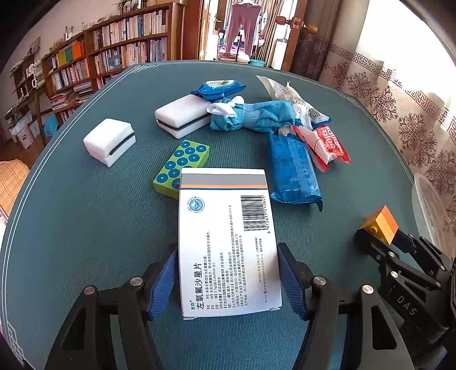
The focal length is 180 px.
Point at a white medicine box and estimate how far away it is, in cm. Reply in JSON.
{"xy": [225, 239], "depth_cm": 10.7}
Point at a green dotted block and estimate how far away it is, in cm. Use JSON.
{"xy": [173, 169], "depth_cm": 14.6}
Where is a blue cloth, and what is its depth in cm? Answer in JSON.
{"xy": [250, 116], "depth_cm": 18.7}
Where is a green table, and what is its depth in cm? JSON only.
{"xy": [85, 222], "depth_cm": 12.3}
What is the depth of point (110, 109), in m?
0.22
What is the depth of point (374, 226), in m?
0.12
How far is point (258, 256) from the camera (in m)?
0.10
